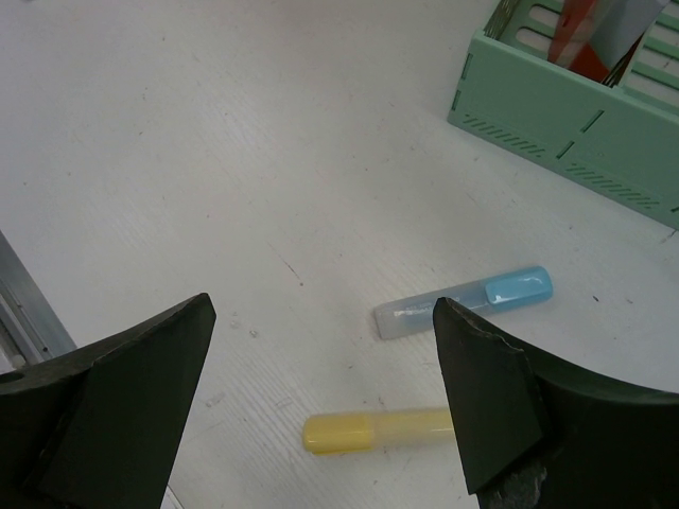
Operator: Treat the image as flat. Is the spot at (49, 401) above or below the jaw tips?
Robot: below
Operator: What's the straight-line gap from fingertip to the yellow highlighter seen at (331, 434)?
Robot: 14.0 cm
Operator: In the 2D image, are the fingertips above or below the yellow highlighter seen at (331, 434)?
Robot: above
